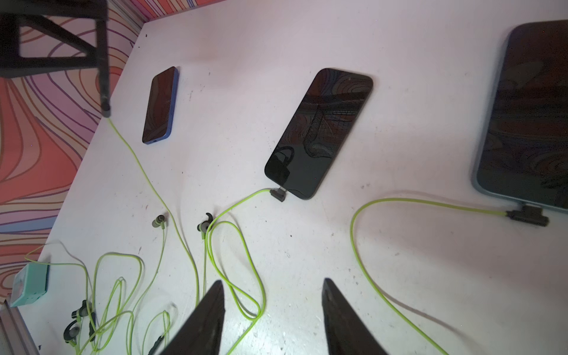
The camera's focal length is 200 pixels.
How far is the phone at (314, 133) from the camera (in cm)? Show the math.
Real size ≈ 15.2 cm
Opposite edges: (284, 188), (350, 72)
Size in pixels = sqrt((350 - 284)^2 + (188 - 72)^2) = 133 px
Distance = focal length * real size / size in pixels = 200 * 15.2 / 133 = 22.9 cm
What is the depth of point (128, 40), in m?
0.578
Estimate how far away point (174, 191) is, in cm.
32.0
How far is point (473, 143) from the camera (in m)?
0.176
